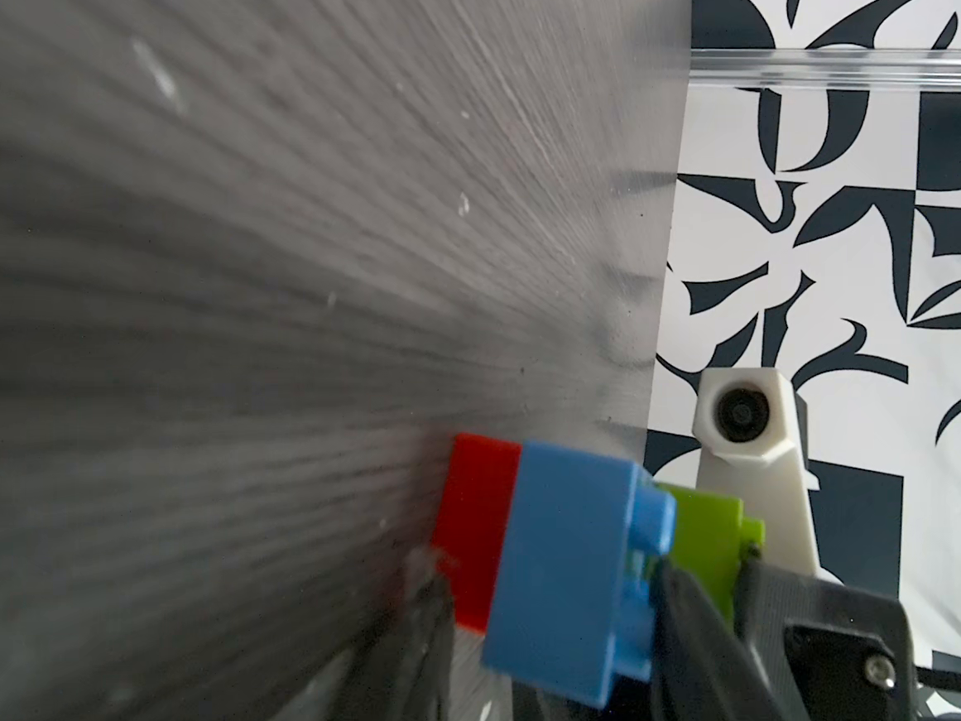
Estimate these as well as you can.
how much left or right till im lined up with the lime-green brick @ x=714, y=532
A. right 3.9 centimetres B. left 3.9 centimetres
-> A
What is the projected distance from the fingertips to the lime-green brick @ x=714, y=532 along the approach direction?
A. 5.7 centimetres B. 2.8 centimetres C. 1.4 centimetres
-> B
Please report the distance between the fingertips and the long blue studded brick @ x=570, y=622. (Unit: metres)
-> 0.015 metres
